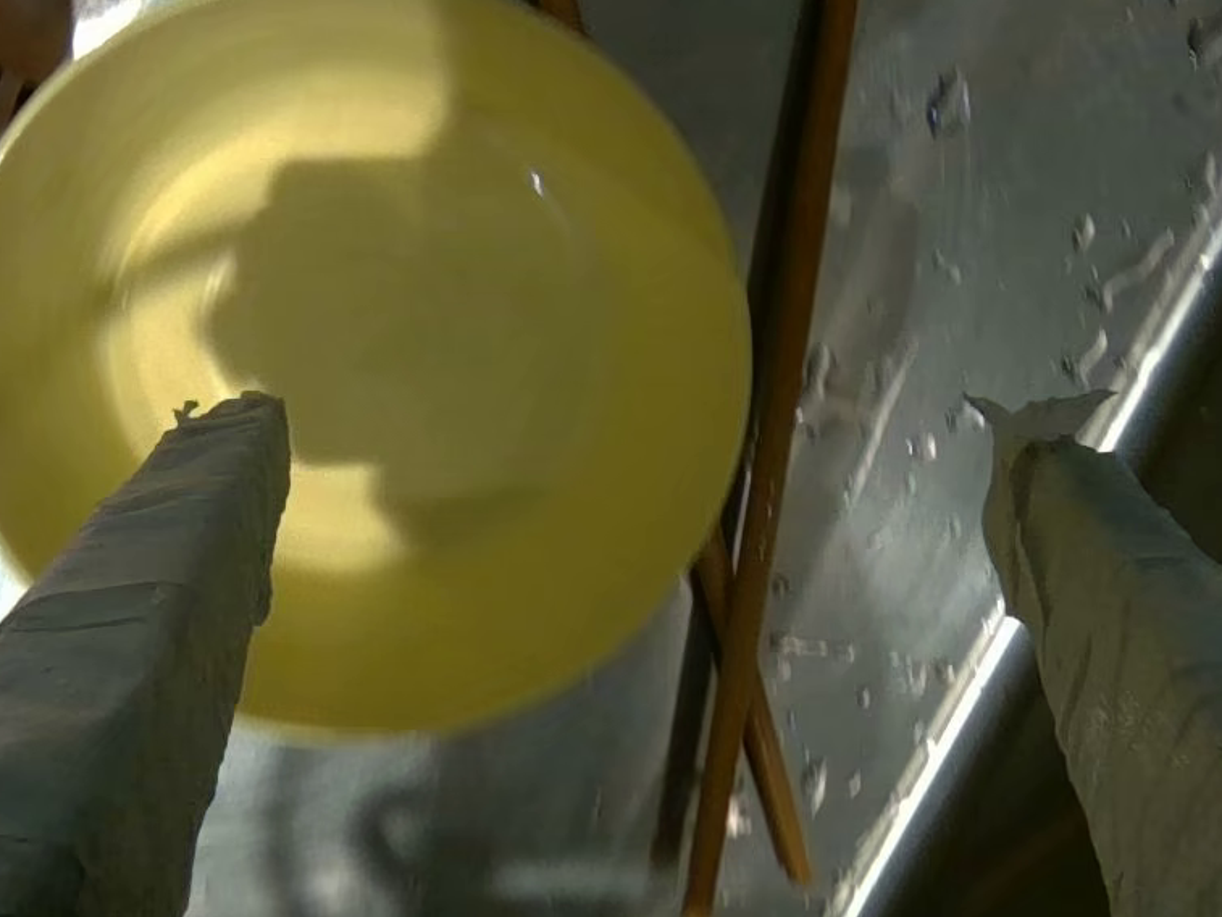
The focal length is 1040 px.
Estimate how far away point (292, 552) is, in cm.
19.5
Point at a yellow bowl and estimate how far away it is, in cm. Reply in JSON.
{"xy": [339, 200], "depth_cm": 18.0}
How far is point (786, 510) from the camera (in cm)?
22.9
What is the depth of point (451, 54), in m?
0.16
